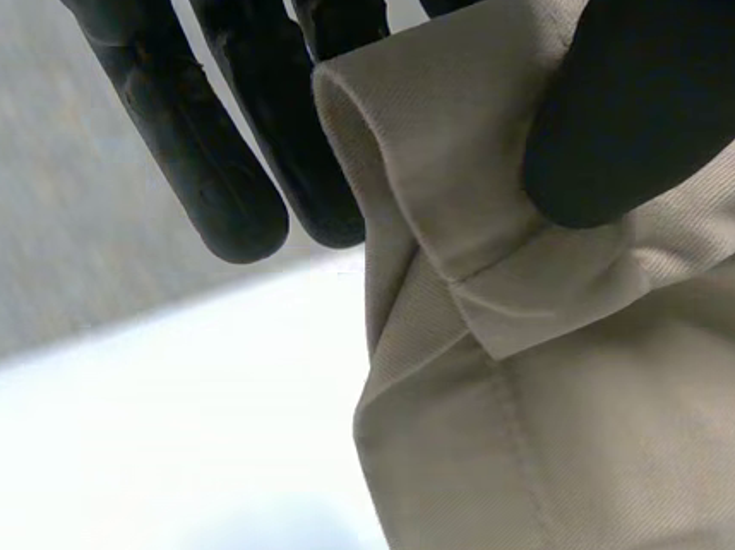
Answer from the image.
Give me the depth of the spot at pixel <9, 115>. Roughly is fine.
59 cm
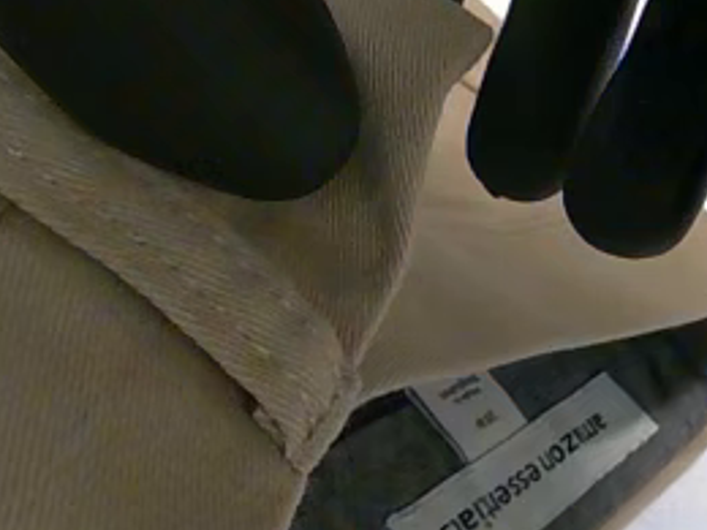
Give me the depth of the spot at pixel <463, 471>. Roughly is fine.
19 cm
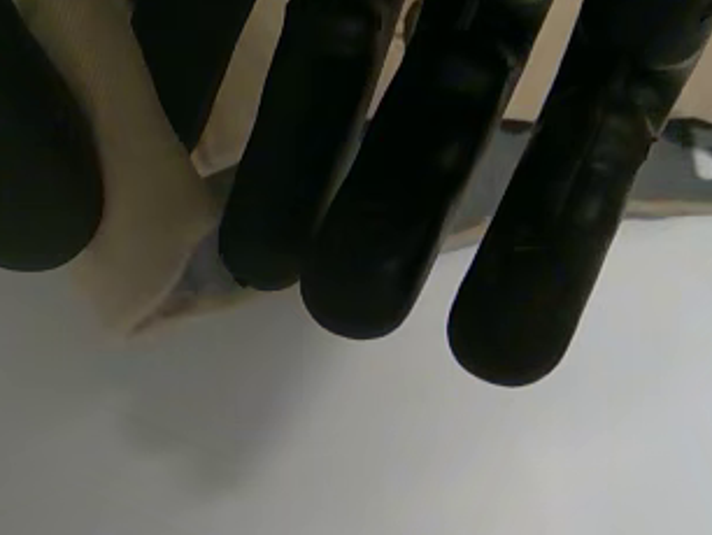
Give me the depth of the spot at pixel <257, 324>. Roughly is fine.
20 cm
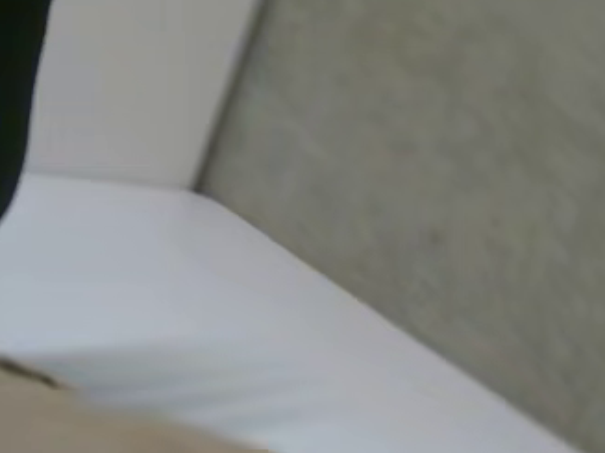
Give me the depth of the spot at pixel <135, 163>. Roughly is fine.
89 cm
